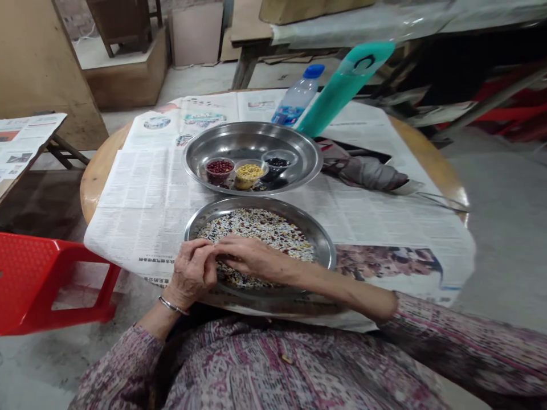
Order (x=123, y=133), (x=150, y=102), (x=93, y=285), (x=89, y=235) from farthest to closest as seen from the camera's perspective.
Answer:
(x=150, y=102)
(x=93, y=285)
(x=123, y=133)
(x=89, y=235)

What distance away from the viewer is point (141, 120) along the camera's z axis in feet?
1.725

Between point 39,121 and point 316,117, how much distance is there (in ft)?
3.609

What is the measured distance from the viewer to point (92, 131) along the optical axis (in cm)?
87.9

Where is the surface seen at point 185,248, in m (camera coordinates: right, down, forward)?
(-0.119, 0.093, 0.273)

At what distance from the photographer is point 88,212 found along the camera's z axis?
30.4 cm

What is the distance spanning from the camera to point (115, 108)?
1.247 m

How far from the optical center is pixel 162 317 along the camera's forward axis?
0.241 meters

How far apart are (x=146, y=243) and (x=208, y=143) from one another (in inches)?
13.98

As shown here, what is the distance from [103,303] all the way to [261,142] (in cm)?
89.1

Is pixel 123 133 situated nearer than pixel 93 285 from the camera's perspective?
Yes

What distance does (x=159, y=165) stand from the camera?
43.8 centimetres

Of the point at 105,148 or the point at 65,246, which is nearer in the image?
the point at 65,246

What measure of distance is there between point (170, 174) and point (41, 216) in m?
1.101

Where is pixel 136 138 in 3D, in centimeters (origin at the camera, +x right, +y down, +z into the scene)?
(-38.0, -29.2, 47.4)

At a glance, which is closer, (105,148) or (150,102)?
(105,148)

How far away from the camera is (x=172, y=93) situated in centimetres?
160.9

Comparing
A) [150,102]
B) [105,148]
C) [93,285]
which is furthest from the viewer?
[150,102]

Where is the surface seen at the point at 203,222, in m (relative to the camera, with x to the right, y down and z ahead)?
(-0.129, 0.048, 0.388)

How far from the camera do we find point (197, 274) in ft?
0.856

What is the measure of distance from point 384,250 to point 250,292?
0.268 m

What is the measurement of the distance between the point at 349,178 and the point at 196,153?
33.8 cm

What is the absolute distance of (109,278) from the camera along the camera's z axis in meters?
0.511
